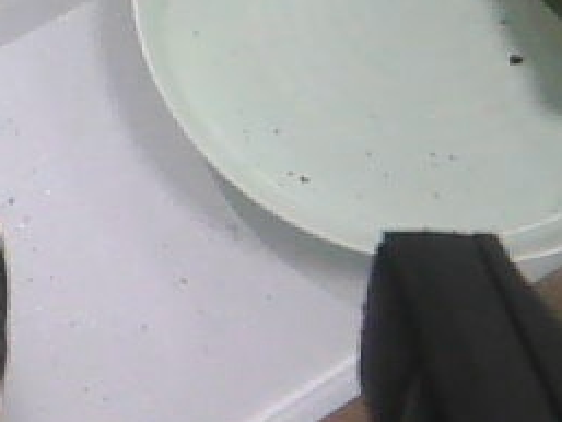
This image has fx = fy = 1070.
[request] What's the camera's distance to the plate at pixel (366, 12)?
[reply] approximately 339 mm
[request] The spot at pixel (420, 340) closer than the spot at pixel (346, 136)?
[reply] yes
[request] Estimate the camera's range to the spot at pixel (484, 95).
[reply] approximately 333 mm
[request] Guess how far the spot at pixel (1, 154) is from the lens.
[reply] approximately 328 mm
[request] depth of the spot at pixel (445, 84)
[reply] approximately 333 mm
